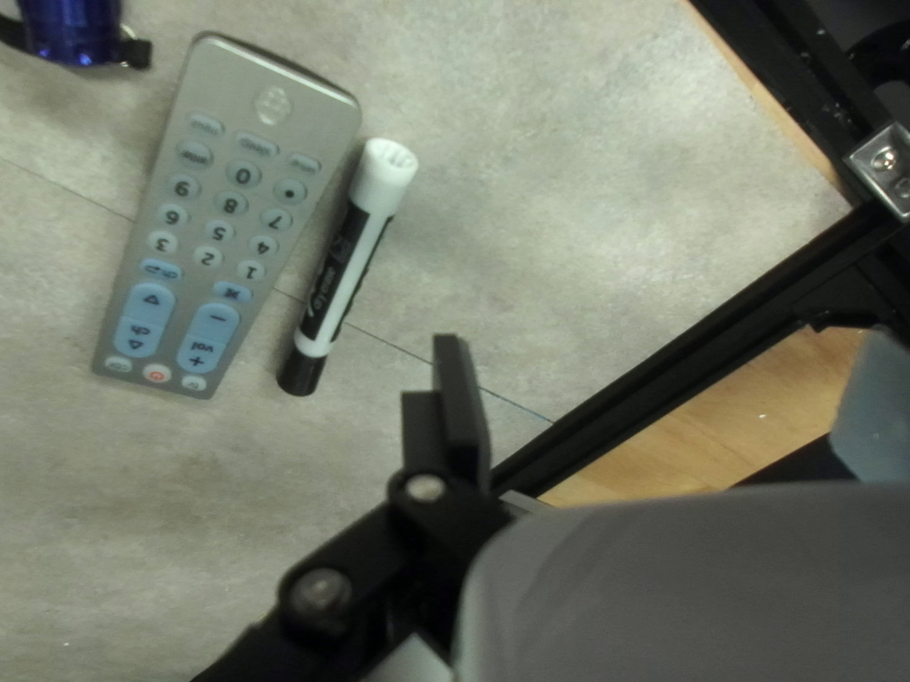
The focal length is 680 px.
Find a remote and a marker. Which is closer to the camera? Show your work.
Remote: at (261, 122), depth: about 18.9 cm
Marker: at (388, 164), depth: about 21.6 cm
Compare the depths: 18.9 < 21.6
Closer: remote
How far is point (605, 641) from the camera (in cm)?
6.7
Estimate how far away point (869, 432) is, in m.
0.144
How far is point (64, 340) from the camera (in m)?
0.280
